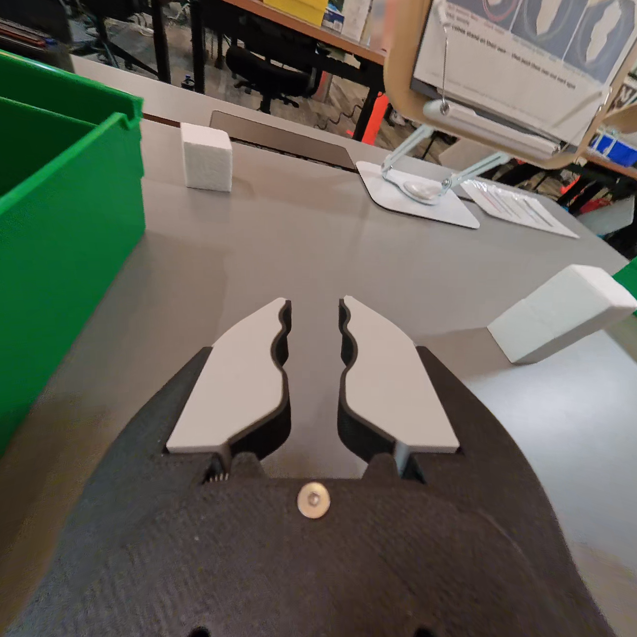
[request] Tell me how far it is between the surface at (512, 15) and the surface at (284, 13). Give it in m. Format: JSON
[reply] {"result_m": 1.414}
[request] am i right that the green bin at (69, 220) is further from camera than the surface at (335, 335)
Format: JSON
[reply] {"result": false}
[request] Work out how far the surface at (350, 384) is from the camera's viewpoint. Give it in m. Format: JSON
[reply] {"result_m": 0.079}
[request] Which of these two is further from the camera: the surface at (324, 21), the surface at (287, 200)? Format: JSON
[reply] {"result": "surface at (324, 21)"}
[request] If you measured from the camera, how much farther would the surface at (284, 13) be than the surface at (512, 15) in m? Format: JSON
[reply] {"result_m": 0.898}
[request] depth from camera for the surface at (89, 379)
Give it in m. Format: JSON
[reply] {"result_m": 0.162}
